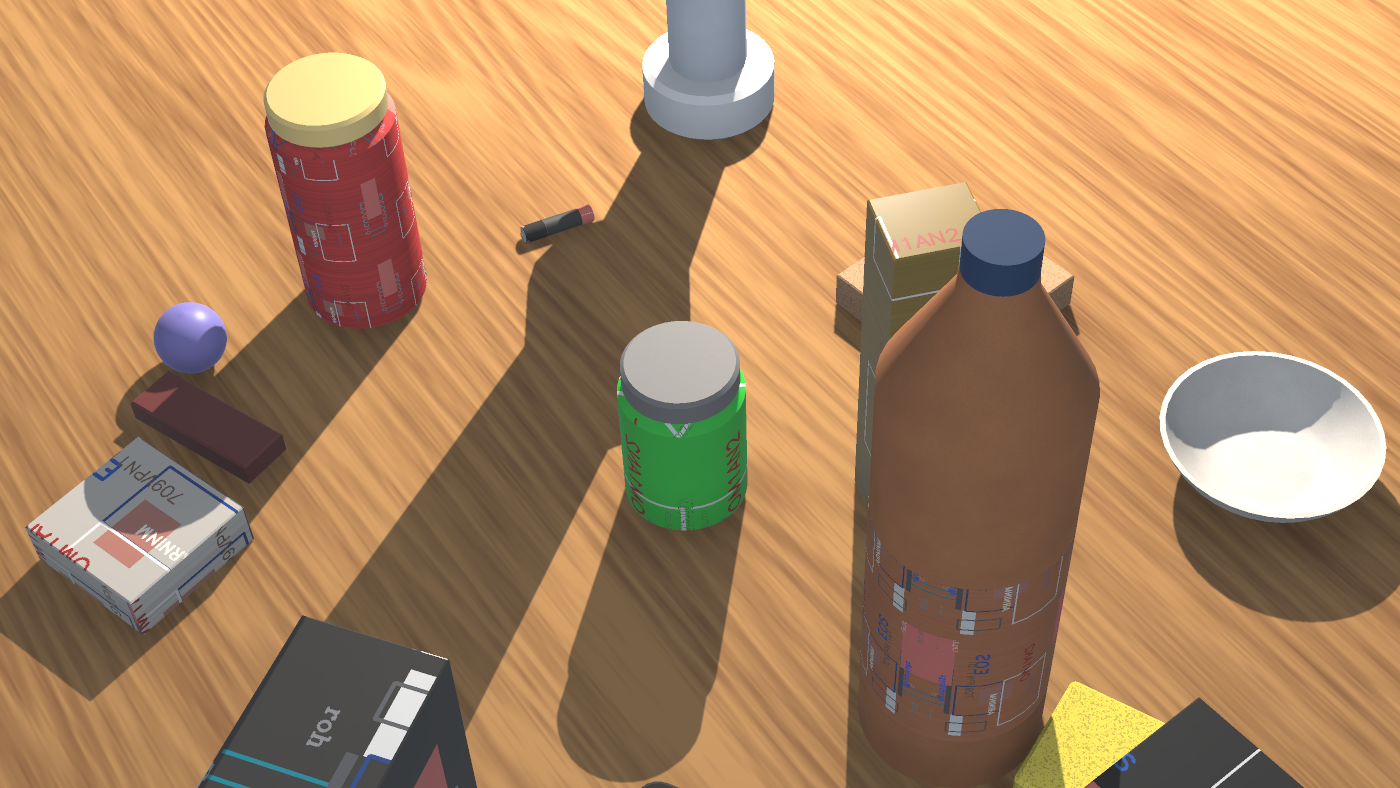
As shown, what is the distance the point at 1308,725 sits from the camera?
0.936 m

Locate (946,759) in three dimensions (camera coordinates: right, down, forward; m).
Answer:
(0.113, 0.167, 0.901)

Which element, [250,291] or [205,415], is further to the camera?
[250,291]

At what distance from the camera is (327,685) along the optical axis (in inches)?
30.08

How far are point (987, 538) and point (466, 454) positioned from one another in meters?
0.374

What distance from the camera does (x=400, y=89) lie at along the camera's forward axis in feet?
4.183

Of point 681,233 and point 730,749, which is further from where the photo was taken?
point 681,233

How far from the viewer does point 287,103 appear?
3.380ft

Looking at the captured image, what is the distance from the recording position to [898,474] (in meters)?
0.777

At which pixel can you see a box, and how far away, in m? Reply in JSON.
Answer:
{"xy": [140, 534], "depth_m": 0.999}

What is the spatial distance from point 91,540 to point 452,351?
228mm

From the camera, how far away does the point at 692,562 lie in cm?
101.1

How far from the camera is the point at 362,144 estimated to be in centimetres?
103.3

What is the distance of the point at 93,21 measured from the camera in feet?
4.374

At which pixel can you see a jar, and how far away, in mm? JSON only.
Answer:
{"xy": [683, 425], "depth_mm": 963}

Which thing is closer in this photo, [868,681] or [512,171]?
[868,681]

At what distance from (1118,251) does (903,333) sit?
0.423 meters

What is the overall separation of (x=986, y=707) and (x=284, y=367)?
0.461m

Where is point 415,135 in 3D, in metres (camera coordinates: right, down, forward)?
(-0.180, -0.163, 1.244)
